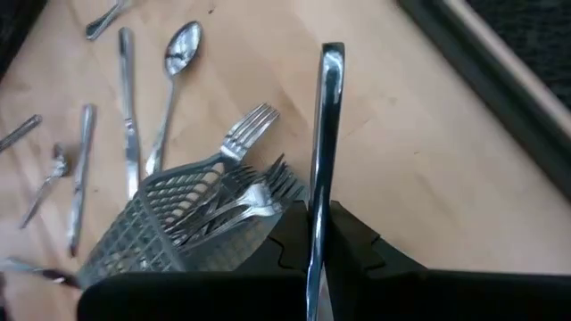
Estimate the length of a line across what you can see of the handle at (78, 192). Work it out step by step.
Physical span ≈ 21.5 cm
Opposite edges: (71, 256), (89, 105)
Apparent span = √((89 - 71)² + (256 - 105)²) = 152 px
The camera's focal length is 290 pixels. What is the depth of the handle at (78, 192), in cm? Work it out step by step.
Distance from the camera = focal length × physical span / apparent span = 290 × 21.5 / 152 = 41.0 cm
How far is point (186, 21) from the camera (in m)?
0.31
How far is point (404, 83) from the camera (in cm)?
21.6
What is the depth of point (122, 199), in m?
0.36
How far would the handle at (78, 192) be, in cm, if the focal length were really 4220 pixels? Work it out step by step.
Distance from the camera = focal length × physical span / apparent span = 4220 × 21.5 / 152 = 596.9 cm
